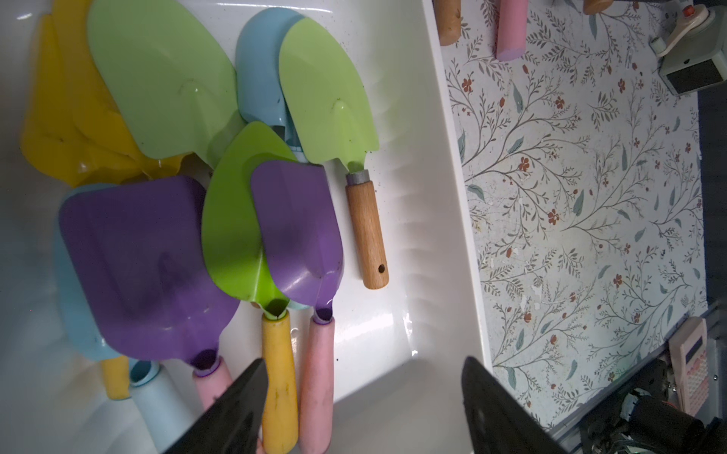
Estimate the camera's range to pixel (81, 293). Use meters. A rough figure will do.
around 0.13 meters
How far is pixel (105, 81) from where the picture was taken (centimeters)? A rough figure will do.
around 12 centimeters
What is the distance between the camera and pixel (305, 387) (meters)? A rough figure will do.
around 0.17 meters
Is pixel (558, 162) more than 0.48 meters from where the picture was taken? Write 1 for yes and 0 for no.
0
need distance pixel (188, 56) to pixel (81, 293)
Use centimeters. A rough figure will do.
around 13 centimeters
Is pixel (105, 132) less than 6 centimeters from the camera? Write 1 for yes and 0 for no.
0
